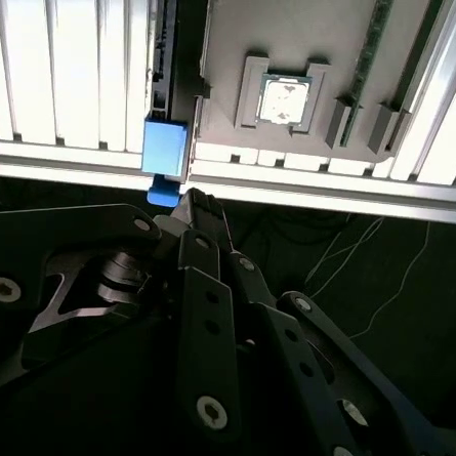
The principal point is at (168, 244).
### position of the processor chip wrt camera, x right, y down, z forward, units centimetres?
9.0, -11.5, 31.2

